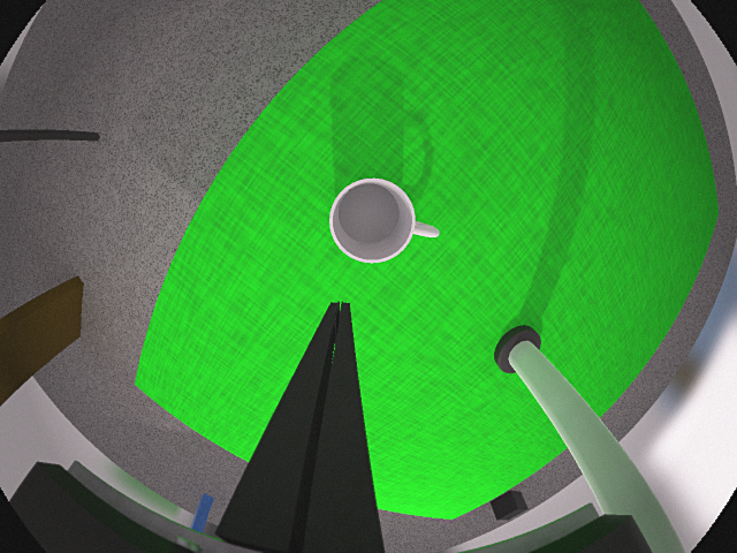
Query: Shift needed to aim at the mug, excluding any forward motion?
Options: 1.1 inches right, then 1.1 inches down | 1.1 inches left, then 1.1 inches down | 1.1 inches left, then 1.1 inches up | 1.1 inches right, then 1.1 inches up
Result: 1.1 inches right, then 1.1 inches up
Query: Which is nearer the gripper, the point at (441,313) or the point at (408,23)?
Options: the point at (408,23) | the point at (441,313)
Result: the point at (441,313)
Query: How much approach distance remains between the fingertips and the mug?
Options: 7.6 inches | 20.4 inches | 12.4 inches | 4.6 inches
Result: 7.6 inches
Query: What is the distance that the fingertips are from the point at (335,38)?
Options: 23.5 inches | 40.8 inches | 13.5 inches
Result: 13.5 inches
